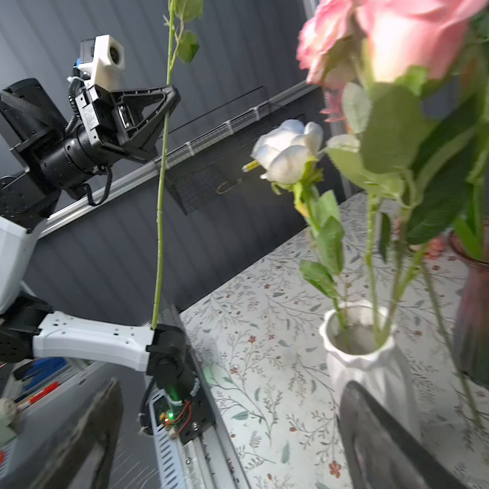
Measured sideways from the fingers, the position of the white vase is 137 millimeters to the right.
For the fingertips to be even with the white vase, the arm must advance 116 millimeters.
